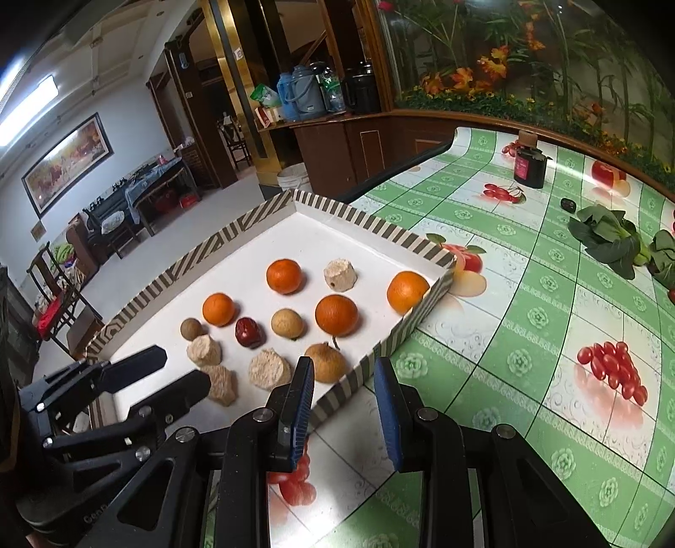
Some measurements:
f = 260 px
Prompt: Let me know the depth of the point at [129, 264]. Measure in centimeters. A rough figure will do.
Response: ~238 centimeters

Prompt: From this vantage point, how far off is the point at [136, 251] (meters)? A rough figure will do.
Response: ~2.60 meters

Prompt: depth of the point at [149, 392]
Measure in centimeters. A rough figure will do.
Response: ~18 centimeters

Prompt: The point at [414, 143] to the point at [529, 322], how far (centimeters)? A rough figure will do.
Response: ~129 centimeters

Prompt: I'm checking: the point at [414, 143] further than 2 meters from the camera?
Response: no

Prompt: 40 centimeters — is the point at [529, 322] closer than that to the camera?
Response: yes

